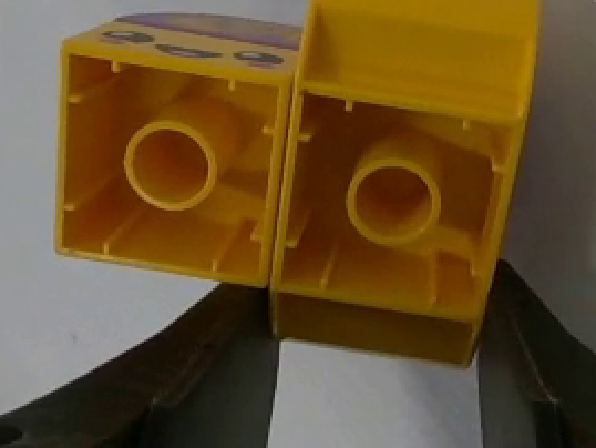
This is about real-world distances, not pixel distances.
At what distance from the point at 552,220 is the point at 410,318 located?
3.2 centimetres

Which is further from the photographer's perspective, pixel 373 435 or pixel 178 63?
pixel 373 435

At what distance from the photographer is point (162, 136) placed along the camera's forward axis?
0.419 ft

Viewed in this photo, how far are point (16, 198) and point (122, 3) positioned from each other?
0.238 feet

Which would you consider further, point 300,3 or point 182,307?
point 182,307

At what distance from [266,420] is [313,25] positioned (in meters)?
0.06

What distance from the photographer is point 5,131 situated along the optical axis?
24.5 centimetres

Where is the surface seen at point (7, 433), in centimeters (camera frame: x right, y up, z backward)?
(-2.5, -1.8, -8.0)

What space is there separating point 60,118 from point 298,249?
3.8 centimetres

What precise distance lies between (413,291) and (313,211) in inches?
0.75

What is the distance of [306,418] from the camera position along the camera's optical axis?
0.626ft

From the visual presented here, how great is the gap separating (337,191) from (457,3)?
0.03 meters

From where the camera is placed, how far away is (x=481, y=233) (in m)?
0.12

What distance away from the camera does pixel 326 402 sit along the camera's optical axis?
0.610ft

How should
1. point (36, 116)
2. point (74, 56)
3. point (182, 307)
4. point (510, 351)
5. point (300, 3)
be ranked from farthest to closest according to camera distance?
1. point (36, 116)
2. point (182, 307)
3. point (300, 3)
4. point (74, 56)
5. point (510, 351)

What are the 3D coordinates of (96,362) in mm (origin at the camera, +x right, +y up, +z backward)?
(-52, -36, -239)

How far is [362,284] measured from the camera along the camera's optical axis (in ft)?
0.41

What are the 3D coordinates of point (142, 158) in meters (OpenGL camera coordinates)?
(-0.022, 0.009, -0.127)

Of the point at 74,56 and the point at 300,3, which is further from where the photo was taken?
the point at 300,3

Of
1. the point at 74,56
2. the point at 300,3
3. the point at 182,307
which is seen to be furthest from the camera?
the point at 182,307

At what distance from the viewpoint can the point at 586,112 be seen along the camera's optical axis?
13.3 centimetres

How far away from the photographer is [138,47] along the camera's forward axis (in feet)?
0.40

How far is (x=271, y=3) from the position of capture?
0.566ft
